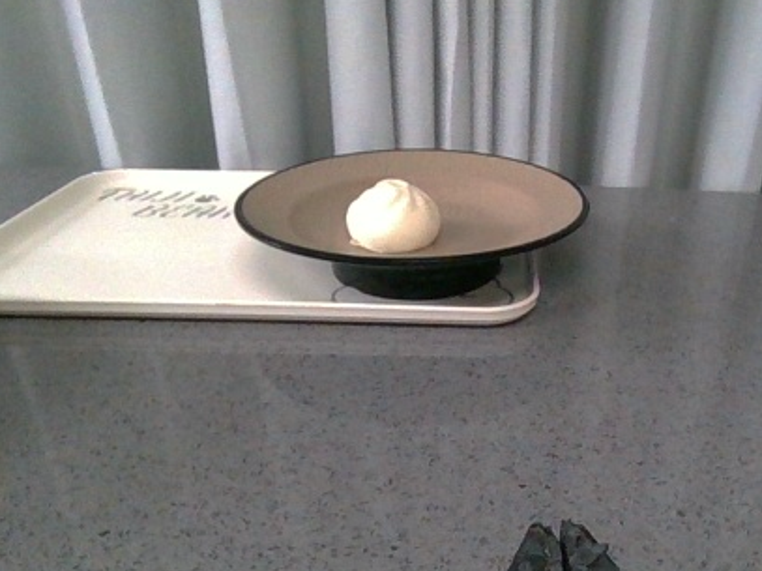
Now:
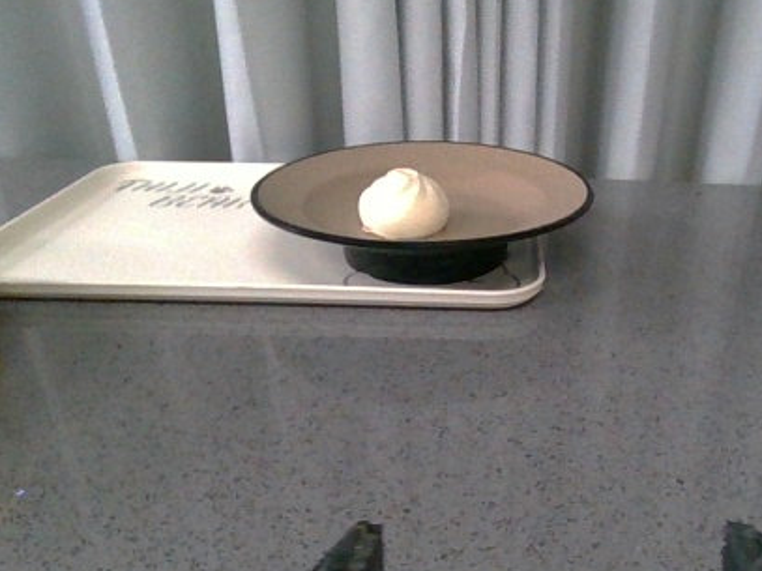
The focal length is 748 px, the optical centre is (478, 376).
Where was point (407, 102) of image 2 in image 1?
[397, 107]
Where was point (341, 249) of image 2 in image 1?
[328, 264]
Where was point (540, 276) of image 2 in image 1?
[534, 290]
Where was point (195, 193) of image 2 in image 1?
[180, 203]
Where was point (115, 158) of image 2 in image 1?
[99, 165]
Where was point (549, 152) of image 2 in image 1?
[543, 160]
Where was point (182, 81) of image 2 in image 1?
[167, 86]
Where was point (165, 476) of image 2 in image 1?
[140, 510]
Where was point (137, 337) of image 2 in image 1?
[115, 357]
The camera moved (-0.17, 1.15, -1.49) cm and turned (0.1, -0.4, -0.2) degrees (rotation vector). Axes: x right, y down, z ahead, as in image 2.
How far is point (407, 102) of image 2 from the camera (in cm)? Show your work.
Same point in image 1: (397, 107)
Lens distortion: small
Corrected for the turn = (397, 107) rotated by (-0.1, 0.4, 0.2) degrees = (403, 108)
Shift in y = 108 - 102 = 6 px, too small to triangulate
Depth ≈ 69.3 cm
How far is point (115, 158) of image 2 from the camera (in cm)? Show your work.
Same point in image 1: (99, 165)
Lens distortion: small
Corrected for the turn = (99, 165) rotated by (-0.1, 0.4, 0.2) degrees = (106, 166)
Shift in x = 106 - 115 = -9 px, too small to triangulate
Depth ≈ 75.6 cm
